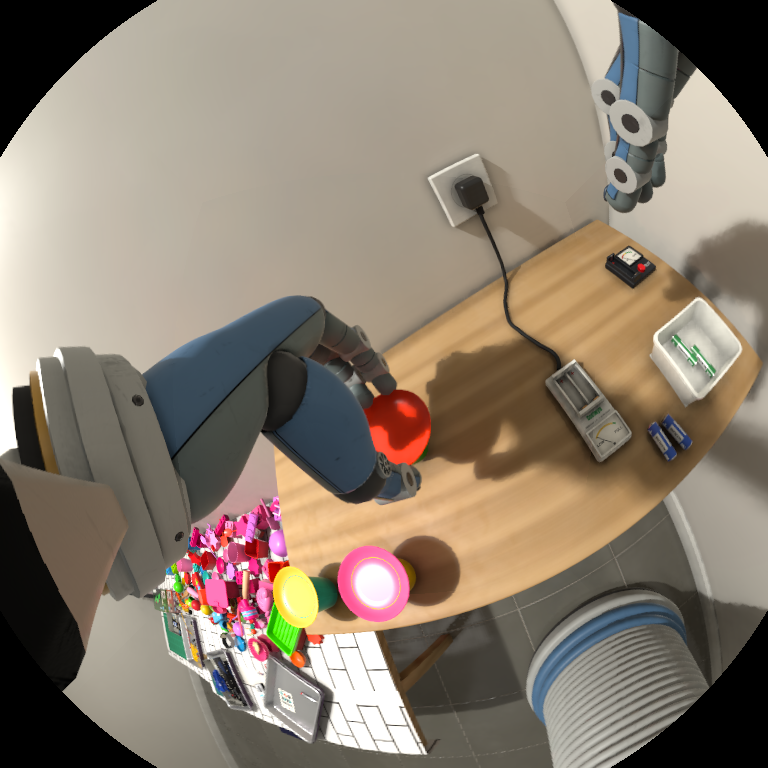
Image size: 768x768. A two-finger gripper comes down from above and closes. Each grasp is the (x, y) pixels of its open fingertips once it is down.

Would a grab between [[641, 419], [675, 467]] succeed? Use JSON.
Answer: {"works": true}

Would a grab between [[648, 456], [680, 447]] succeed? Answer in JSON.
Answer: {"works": false, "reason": "blocked"}

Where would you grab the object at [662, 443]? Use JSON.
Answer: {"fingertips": [[641, 414], [676, 472]]}

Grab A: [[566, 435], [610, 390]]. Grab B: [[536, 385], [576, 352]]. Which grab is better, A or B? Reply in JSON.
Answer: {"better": "A", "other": "slips"}

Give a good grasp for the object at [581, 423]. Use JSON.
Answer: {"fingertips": [[564, 426], [609, 392]]}

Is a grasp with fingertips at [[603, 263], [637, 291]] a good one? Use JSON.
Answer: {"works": true}

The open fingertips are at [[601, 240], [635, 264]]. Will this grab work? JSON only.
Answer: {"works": false, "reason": "finger_hits_object"}

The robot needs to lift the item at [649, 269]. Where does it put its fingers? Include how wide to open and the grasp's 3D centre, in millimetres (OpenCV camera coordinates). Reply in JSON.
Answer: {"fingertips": [[602, 261], [647, 286]], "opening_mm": 89, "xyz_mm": [377, -173, 275]}

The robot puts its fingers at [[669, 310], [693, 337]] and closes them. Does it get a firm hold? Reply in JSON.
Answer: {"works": true}

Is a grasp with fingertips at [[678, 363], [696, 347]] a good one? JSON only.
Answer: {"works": true}

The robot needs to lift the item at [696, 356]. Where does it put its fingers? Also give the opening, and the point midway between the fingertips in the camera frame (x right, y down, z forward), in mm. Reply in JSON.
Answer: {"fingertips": [[690, 377], [694, 343]], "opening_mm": 57, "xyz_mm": [398, -31, 177]}

